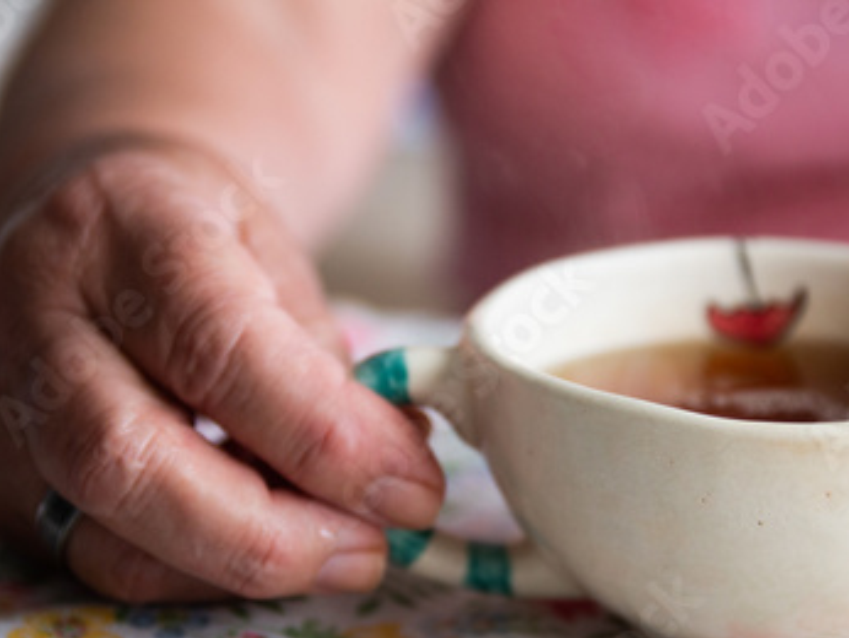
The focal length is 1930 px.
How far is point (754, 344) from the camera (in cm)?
42.4
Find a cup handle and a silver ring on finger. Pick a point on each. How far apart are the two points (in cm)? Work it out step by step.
Cup handle: pixel (437, 543), depth ≈ 40.0 cm
Silver ring on finger: pixel (57, 523), depth ≈ 39.9 cm
Gap in the image plane ≈ 7.9 cm
Depth gap = 40.0 - 39.9 = 0.1 cm
Total distance = sqrt(gap in the image plane^2 + depth gap^2) = sqrt(7.9^2 + 0.1^2) = 7.9 cm
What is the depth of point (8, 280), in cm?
41.2
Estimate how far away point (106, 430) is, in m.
0.381
